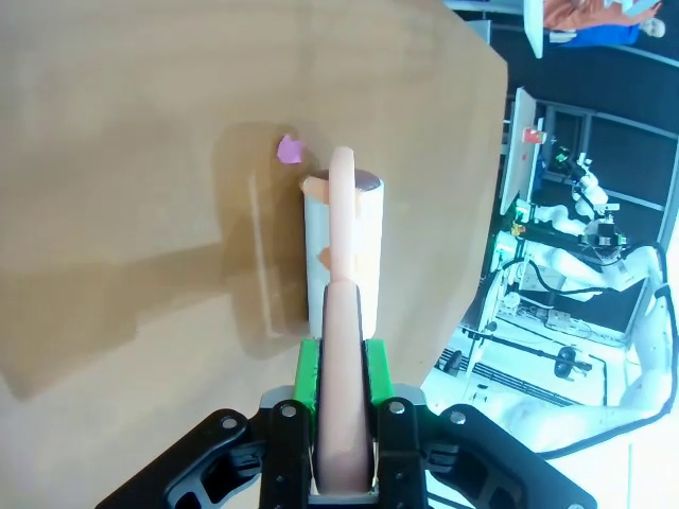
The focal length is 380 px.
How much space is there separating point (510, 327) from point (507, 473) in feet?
15.396

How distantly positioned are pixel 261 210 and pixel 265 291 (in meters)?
0.045

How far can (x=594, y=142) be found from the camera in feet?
11.420

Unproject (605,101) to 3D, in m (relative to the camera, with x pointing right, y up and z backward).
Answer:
(2.948, 1.763, -3.242)

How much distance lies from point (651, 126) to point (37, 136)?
4.809 metres

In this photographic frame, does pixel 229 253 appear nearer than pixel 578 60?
Yes

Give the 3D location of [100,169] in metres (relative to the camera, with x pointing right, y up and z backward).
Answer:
(-0.079, 0.031, -0.109)

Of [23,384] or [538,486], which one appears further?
[23,384]

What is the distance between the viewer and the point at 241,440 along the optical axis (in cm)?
9.5

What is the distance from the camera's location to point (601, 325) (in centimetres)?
408.0

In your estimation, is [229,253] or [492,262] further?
[492,262]

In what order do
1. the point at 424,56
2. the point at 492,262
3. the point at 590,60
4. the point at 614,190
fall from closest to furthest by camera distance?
1. the point at 424,56
2. the point at 492,262
3. the point at 590,60
4. the point at 614,190

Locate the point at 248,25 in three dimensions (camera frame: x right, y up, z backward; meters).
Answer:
(-0.039, 0.104, -0.145)

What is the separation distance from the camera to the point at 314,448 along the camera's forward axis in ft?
0.347

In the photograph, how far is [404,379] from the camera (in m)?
0.521

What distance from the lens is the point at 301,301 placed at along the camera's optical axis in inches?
9.47

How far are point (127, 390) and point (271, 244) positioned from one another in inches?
4.03

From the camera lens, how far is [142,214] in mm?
129

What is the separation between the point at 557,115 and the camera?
3637 millimetres

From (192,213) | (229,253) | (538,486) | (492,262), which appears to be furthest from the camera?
(492,262)

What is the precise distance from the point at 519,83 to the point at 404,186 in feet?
14.463

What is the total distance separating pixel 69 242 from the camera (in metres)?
0.105

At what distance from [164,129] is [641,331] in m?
1.146
